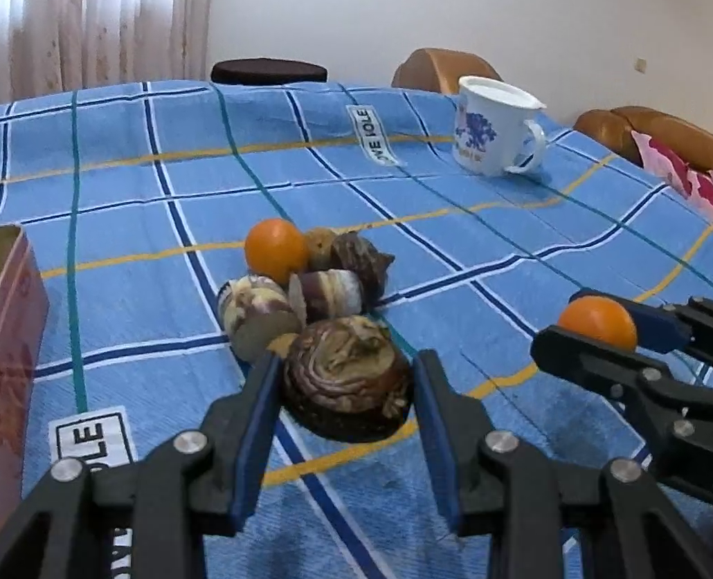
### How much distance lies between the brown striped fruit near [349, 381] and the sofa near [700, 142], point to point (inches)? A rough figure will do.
121in.

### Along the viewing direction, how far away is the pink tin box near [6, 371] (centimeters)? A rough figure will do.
12cm.

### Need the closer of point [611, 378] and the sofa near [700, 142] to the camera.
Point [611, 378].

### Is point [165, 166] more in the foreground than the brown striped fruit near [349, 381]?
No.

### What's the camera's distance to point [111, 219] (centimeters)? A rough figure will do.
27cm.

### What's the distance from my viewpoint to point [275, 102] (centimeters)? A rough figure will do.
41cm.

